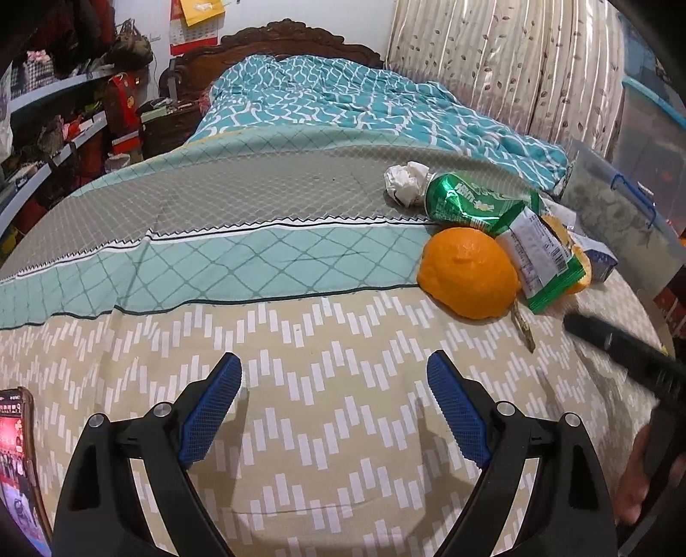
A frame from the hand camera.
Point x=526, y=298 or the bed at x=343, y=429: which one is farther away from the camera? Point x=526, y=298
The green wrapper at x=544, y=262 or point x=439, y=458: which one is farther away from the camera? The green wrapper at x=544, y=262
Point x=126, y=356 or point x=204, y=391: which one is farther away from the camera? Point x=126, y=356
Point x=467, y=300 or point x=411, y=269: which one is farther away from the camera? Point x=411, y=269
